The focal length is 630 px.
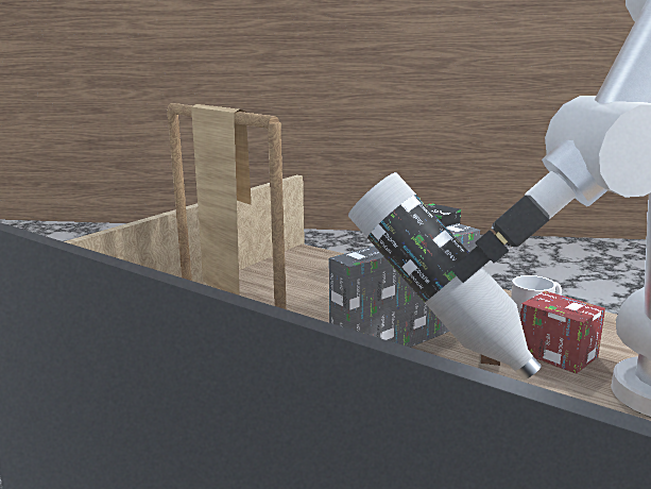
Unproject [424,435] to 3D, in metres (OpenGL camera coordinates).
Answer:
(0.081, -0.158, -0.520)

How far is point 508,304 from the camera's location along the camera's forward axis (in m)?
0.794

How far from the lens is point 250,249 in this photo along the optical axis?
60.24 inches

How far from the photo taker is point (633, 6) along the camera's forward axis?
2.672ft

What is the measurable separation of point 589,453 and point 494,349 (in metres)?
0.357

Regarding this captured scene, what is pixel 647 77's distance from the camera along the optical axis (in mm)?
743

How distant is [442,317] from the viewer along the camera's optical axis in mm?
813

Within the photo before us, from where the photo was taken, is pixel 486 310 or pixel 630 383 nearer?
pixel 486 310

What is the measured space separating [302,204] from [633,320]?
3.022 feet

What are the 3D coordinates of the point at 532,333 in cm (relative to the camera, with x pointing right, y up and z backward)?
(35.4, -15.2, -108.0)

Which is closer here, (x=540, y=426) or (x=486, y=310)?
(x=540, y=426)

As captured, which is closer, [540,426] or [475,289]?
[540,426]

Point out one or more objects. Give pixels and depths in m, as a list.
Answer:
- box (562, 330): 1.039 m
- bottle (433, 276): 0.797 m

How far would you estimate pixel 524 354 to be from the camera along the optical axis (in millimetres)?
800

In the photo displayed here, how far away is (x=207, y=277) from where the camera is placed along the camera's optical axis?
1196mm

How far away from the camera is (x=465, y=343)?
31.76 inches

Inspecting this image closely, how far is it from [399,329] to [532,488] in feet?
2.058

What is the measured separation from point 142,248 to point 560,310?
0.795 m
